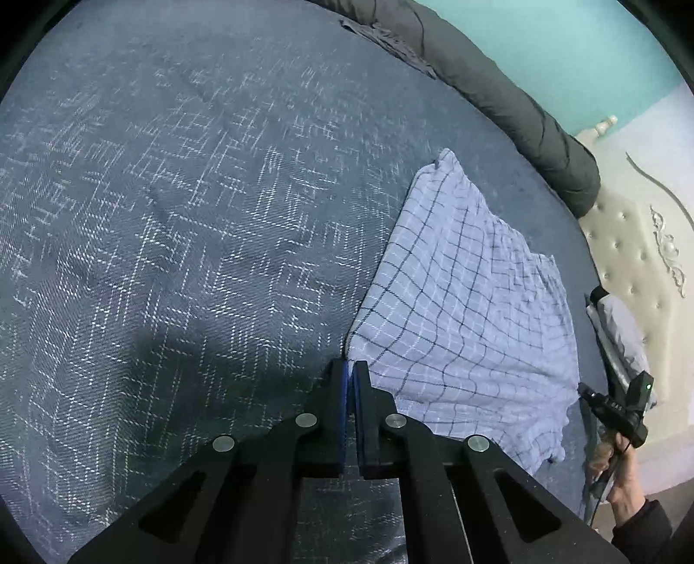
Farther one, the blue patterned bed at pixel (182,226) or point (402,128)? Point (402,128).
what is distance between point (570,400) and the blue patterned bed at pixel (182,226)
Measure in metres. Round it. 0.44 m.
Can you tell if point (558,263) is closer to the camera than point (194,128)? No.
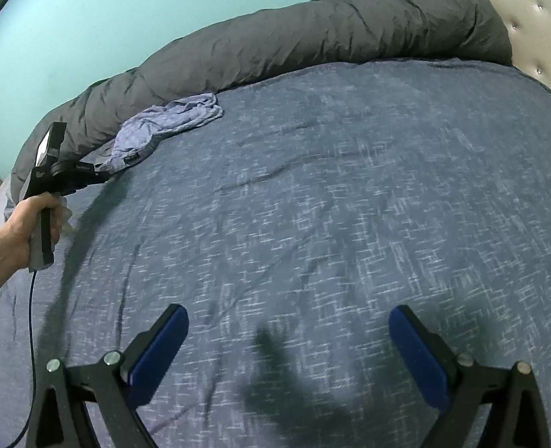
Farther one, point (265,310) or point (314,375)? Point (265,310).
what is distance between point (265,310) and the blue flecked bedsheet at pixel (329,203)
Measure in metres. Round it. 0.11 m.
Can you tell if point (256,31) is closer to the camera than the blue flecked bedsheet at pixel (329,203)? No.
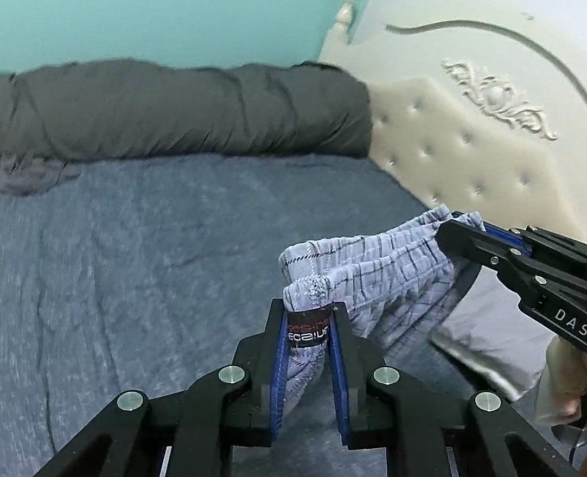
Farther one, the cream tufted headboard at pixel (479,155) or point (338,167)? Point (338,167).
what is distance between point (338,167) and the cream tufted headboard at pixel (479,155)
Measure in metres. Round it. 0.40 m.
Can you tell if point (557,212) is closer to the camera than point (503,209)? Yes.
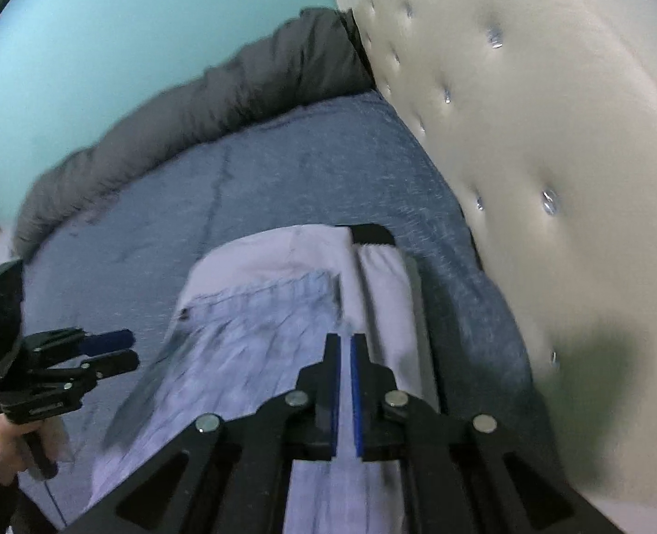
Farther one, the light blue ribbed garment at pixel (261,332) or the white garment at pixel (261,253)? The white garment.
what is distance between the white garment at pixel (261,253) and the cream tufted headboard at pixel (554,184)
Measure in metres. Round it. 0.24 m.
Can you tell if point (202,345) is closer to the camera than point (175,146)? Yes.
